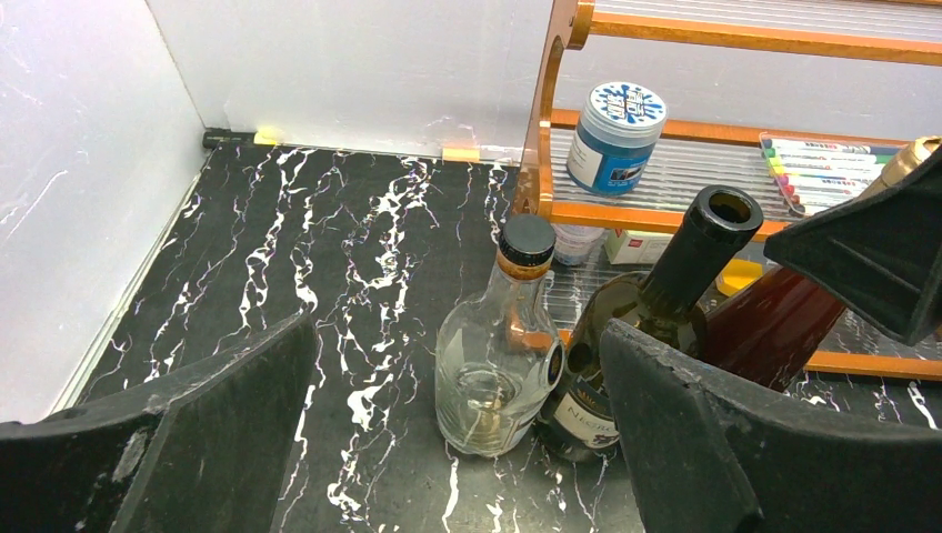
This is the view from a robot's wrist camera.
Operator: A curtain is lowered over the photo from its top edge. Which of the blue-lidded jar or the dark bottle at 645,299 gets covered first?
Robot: the blue-lidded jar
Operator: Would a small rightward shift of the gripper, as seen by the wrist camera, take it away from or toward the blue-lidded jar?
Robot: toward
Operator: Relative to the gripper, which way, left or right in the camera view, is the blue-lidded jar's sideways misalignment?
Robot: right
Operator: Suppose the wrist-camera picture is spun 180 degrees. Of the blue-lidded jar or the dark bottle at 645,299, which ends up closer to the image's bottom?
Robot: the blue-lidded jar
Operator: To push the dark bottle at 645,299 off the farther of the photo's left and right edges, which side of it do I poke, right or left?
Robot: right
